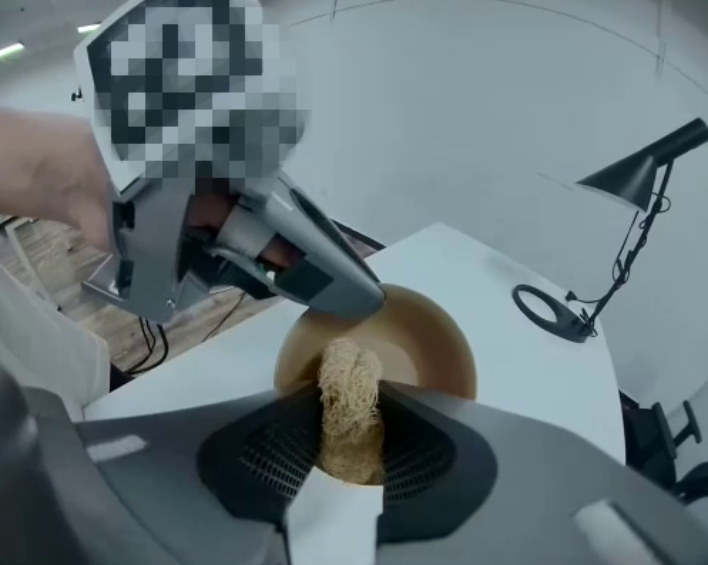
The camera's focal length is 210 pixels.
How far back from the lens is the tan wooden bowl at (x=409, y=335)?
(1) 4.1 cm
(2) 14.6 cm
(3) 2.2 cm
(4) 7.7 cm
(2) 14.6 cm

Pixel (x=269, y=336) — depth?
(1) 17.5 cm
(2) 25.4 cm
(2) 25.4 cm

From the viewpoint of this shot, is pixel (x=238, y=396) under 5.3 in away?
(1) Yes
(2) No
(2) No

